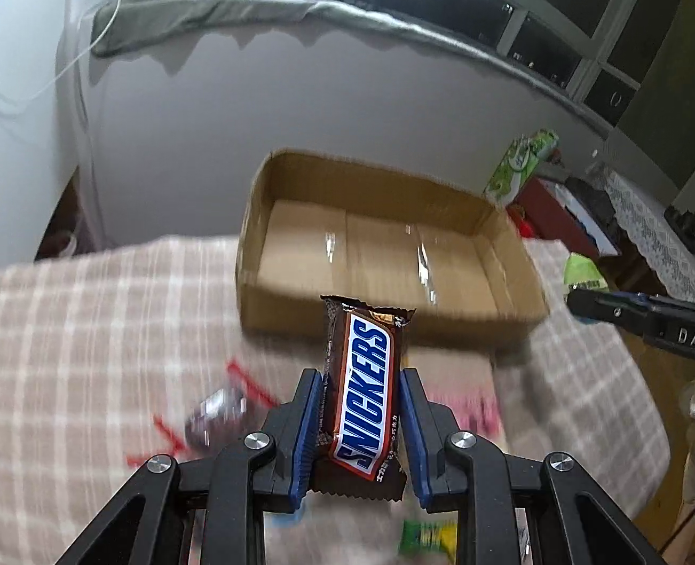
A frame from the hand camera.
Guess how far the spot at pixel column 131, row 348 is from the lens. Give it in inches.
7.9in
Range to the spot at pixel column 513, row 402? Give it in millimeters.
255mm
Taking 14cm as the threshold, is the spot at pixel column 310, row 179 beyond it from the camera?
yes
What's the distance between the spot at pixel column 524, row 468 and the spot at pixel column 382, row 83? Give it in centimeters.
70.5cm
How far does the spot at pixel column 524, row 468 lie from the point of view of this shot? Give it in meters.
0.066m
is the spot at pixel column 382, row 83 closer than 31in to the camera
yes
